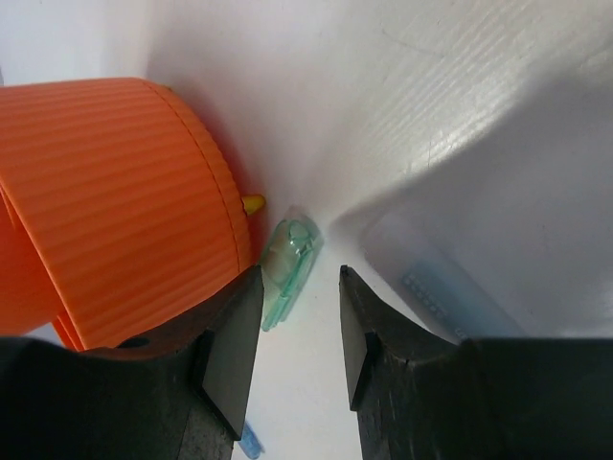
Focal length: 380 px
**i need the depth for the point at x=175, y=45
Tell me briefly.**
The depth at the point at x=175, y=45 is 0.194 meters.

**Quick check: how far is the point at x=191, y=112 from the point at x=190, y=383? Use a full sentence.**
Between the point at x=191, y=112 and the point at x=190, y=383, the distance is 0.140 meters.

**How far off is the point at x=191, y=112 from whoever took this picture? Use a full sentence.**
The estimated depth of the point at x=191, y=112 from the camera is 0.175 meters.

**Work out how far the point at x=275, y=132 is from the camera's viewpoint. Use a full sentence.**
The point at x=275, y=132 has a depth from the camera of 0.165 meters.

